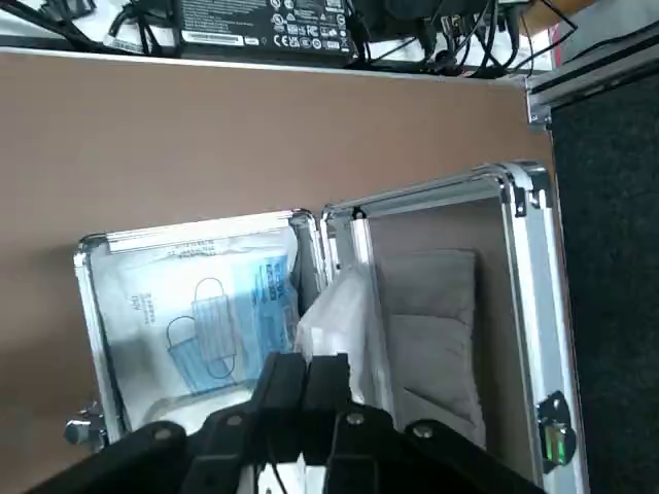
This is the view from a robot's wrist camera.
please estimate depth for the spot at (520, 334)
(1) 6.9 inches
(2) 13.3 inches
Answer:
(1)
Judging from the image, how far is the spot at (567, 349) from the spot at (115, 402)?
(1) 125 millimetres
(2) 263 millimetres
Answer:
(2)
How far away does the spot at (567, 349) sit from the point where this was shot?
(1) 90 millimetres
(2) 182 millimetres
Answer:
(2)
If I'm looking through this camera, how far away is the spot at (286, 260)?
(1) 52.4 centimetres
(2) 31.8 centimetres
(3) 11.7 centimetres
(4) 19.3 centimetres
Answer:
(2)
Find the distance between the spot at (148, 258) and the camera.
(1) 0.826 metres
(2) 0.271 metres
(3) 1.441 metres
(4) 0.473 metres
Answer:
(2)
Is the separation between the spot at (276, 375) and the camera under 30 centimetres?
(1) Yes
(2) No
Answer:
(1)
